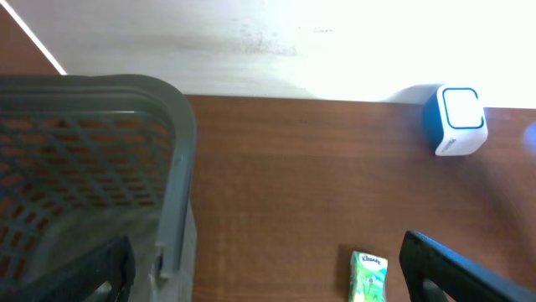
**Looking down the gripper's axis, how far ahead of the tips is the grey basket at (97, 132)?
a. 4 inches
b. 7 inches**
b

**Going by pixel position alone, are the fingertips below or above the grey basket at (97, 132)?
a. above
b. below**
b

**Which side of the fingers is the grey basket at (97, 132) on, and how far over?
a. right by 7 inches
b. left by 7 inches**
b

